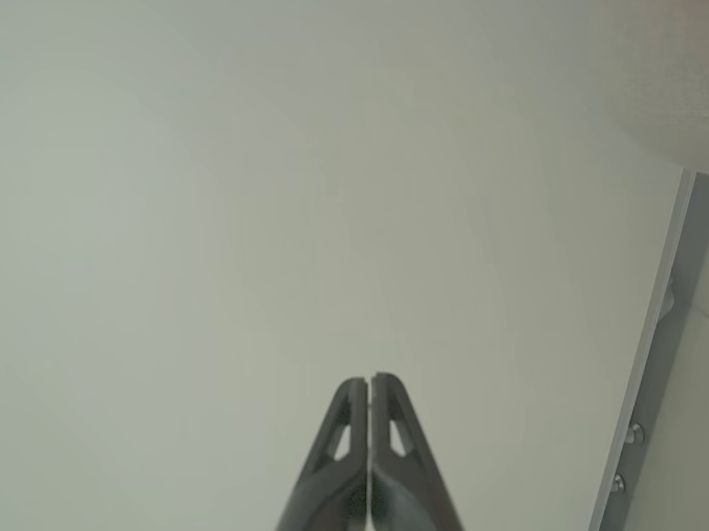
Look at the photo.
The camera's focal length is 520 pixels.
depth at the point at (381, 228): 68.8 cm
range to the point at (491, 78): 64.2 cm
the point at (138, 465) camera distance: 77.5 cm
